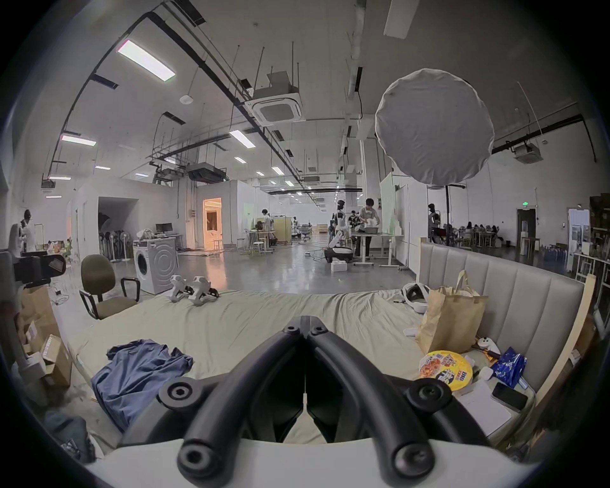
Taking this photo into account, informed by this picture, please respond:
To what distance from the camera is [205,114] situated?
465.6cm

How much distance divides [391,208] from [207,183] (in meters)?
7.527

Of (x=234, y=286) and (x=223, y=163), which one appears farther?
(x=223, y=163)

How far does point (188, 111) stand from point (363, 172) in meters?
6.644

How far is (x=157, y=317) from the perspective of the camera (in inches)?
29.73

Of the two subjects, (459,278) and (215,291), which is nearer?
(459,278)

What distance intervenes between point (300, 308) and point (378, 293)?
563 mm

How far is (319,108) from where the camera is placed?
516.6cm

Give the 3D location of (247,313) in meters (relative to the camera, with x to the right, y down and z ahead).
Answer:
(-0.326, 0.391, 0.941)

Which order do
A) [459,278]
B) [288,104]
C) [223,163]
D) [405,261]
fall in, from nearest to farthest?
1. [459,278]
2. [288,104]
3. [405,261]
4. [223,163]

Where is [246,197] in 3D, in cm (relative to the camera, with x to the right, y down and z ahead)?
(-258.1, -206.6, 752.3)

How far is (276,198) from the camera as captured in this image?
25.406 feet

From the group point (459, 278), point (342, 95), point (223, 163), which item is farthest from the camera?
point (223, 163)

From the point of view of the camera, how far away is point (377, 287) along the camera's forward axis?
2.605 m

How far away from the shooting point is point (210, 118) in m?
4.914

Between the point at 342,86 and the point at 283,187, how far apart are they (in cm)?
484.0

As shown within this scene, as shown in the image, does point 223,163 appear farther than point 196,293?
Yes

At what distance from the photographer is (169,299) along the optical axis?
3.391 ft

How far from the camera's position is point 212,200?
7.305 m

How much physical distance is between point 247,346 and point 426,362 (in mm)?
668

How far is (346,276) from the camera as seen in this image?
3.335m

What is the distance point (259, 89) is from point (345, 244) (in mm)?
4126

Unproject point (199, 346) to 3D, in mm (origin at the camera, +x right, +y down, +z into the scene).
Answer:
(-439, 426, 592)
